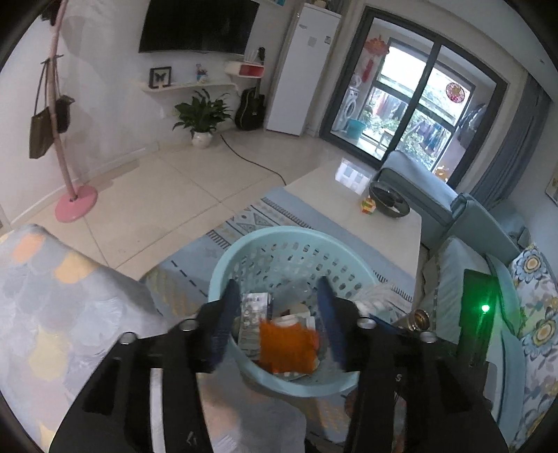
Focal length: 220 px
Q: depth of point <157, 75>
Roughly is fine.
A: Maybe 110 cm.
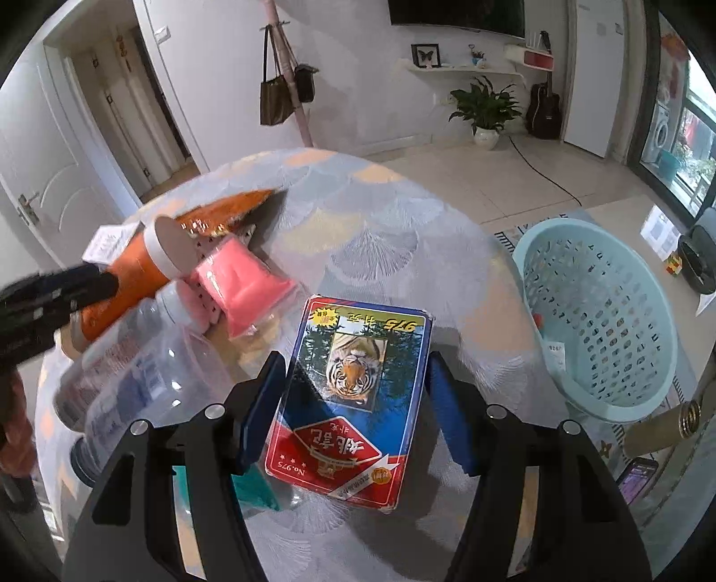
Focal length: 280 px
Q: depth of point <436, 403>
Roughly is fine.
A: Maybe 10 cm.
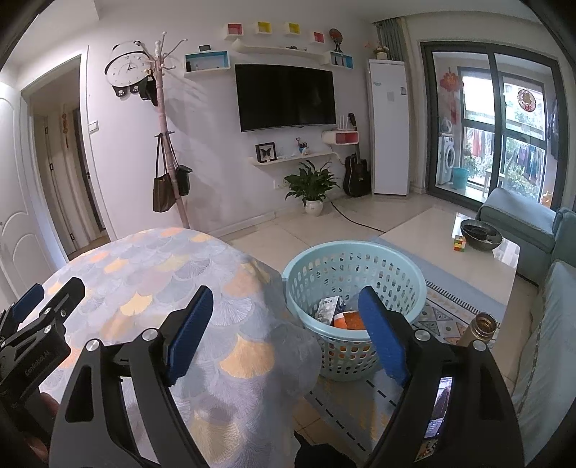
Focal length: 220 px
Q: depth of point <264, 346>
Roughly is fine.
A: Maybe 20 cm.
